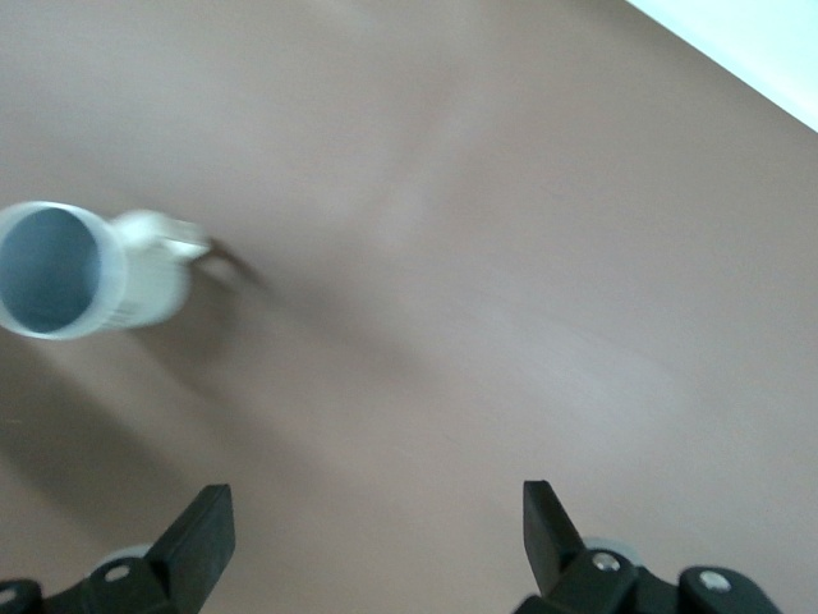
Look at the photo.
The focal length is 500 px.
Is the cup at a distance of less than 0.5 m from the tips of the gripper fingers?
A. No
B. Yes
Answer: B. Yes
